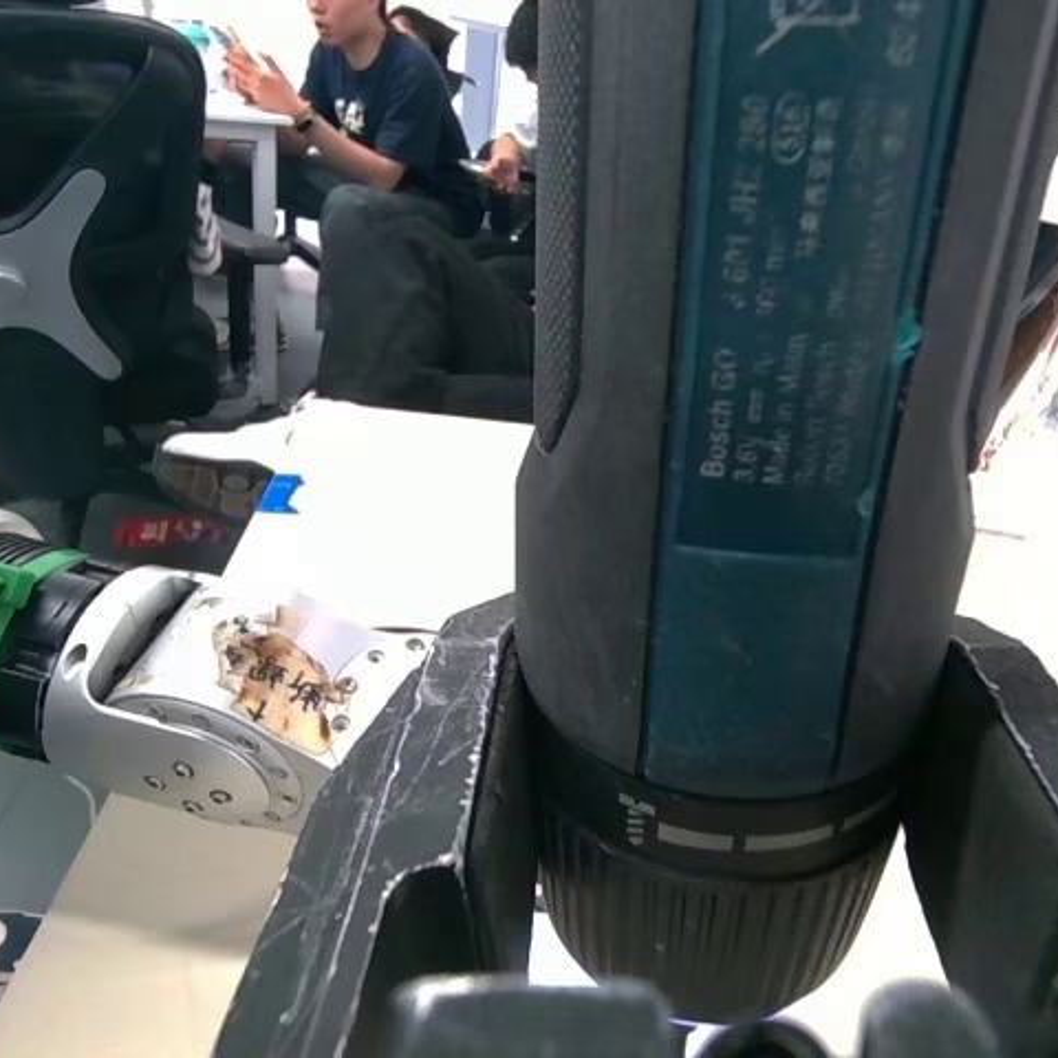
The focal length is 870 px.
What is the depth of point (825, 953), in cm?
8.2
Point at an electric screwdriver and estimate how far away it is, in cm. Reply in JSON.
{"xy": [790, 208], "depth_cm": 5.4}
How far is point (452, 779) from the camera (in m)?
0.061
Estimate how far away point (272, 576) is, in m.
0.403
